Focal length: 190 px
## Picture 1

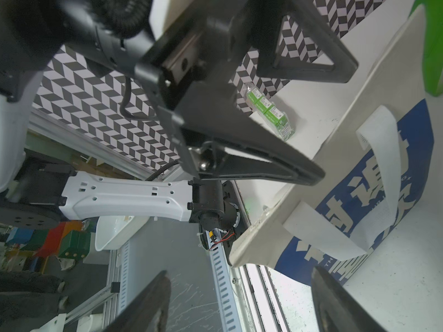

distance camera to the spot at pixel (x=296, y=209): 147 millimetres.
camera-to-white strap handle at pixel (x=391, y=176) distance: 173 millimetres.
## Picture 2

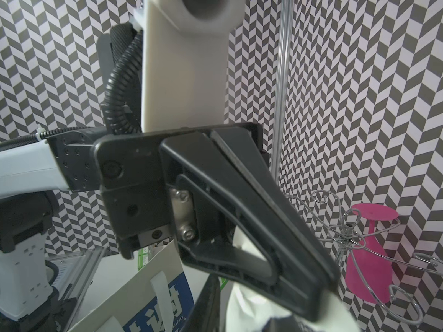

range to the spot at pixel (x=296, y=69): 635 millimetres.
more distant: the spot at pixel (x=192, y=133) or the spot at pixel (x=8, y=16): The spot at pixel (x=8, y=16).
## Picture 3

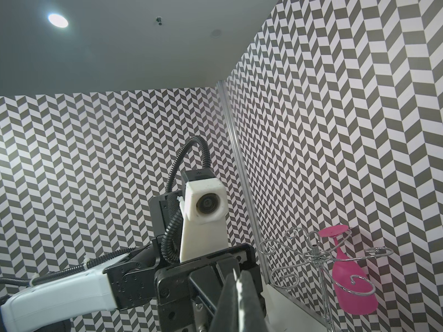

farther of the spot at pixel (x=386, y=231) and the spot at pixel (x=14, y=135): The spot at pixel (x=14, y=135).
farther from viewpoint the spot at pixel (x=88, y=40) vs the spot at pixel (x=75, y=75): The spot at pixel (x=75, y=75).
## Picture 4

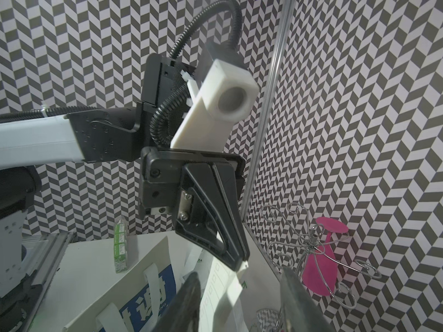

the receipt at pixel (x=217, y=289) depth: 141 millimetres.
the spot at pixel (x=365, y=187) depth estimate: 429 millimetres.
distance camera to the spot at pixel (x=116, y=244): 616 millimetres.
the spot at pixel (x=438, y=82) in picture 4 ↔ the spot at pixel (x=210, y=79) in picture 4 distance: 459 millimetres.
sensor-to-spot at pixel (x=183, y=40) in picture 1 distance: 102 millimetres.
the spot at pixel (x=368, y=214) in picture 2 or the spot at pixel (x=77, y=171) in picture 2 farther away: The spot at pixel (x=368, y=214) in picture 2.
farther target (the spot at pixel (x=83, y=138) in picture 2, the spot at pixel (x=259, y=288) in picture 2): The spot at pixel (x=83, y=138) in picture 2.
